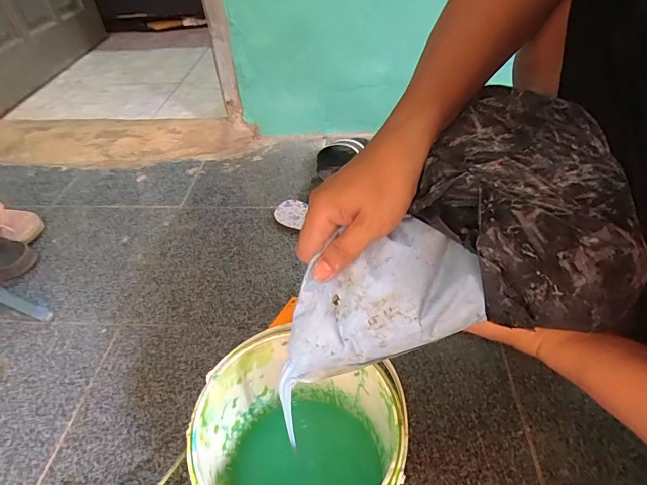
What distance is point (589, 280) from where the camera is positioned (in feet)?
0.91

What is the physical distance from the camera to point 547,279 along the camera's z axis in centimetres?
27.9

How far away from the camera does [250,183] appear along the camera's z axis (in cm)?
91.3

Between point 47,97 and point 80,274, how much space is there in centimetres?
92.9

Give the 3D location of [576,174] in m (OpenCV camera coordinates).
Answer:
(0.198, -0.053, 0.305)

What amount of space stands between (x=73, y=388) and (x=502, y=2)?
27.68 inches

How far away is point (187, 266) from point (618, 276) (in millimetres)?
654

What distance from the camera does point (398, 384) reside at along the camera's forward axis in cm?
36.4

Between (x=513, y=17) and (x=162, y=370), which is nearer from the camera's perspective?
(x=513, y=17)

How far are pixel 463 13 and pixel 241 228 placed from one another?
58.3 cm

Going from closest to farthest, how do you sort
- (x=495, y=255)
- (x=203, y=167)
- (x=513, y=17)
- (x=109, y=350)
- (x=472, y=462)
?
(x=495, y=255) → (x=513, y=17) → (x=472, y=462) → (x=109, y=350) → (x=203, y=167)

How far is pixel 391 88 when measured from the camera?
3.124ft

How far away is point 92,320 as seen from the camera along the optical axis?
657mm

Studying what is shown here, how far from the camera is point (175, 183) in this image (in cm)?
92.9

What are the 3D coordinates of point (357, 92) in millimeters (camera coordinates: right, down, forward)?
(82, -364, 950)

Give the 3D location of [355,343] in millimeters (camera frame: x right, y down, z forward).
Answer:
(26, 81, 314)

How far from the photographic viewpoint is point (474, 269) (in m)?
0.31

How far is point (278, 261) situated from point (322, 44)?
51.0 centimetres

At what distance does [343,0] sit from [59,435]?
906 mm

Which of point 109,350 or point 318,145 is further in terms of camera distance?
point 318,145

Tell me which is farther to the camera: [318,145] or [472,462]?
[318,145]

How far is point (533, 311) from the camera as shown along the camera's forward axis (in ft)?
0.97

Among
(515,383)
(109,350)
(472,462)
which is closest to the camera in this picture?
(472,462)
